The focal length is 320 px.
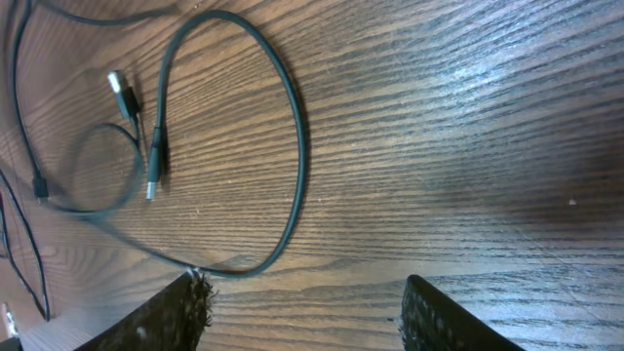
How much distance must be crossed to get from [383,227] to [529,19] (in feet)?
0.29

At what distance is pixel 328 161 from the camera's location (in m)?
0.15

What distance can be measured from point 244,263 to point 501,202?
147 mm

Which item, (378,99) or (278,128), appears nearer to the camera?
(378,99)

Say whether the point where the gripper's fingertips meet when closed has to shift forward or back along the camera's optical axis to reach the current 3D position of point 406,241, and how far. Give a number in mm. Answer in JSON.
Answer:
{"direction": "forward", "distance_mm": 40}

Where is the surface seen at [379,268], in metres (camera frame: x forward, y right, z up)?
(0.144, 0.032, -0.043)

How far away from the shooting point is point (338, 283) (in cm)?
15.9

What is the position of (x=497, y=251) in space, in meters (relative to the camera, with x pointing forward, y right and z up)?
(0.115, 0.069, -0.028)

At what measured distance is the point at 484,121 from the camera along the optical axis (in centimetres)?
10.9

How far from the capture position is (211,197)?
7.95 inches

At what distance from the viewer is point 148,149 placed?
0.23m

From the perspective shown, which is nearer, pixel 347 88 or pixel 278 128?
pixel 347 88

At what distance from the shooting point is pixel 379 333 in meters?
0.15

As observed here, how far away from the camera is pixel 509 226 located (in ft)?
0.36

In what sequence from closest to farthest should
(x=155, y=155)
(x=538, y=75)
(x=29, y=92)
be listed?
(x=538, y=75)
(x=155, y=155)
(x=29, y=92)

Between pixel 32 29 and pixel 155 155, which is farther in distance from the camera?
pixel 32 29

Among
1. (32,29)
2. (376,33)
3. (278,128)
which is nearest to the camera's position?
(376,33)

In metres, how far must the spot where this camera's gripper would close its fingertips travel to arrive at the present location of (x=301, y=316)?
0.10

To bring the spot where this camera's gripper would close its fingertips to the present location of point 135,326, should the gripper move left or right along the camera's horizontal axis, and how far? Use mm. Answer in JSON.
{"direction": "left", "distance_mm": 35}

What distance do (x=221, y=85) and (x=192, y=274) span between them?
143 millimetres

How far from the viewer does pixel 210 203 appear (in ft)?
0.67

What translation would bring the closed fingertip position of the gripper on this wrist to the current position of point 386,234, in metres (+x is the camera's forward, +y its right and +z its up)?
(0.044, 0.034, 0.008)

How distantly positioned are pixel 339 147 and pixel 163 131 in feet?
0.44

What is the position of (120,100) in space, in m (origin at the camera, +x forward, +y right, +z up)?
(0.222, -0.134, 0.052)

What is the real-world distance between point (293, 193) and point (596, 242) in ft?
0.39

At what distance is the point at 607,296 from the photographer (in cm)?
10.0

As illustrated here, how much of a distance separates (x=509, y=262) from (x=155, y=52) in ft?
0.73
